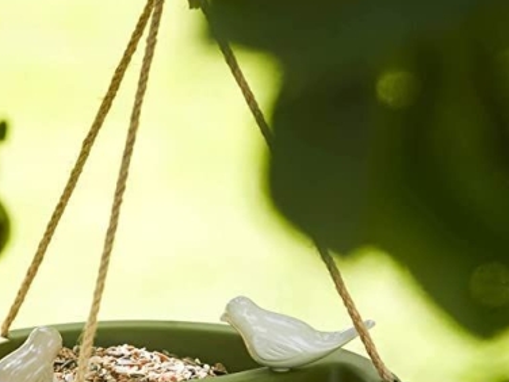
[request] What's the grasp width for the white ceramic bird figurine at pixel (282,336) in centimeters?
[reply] It measures about 3.8 cm.
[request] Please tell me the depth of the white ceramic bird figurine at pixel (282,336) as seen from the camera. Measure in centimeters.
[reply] 123.5 cm.
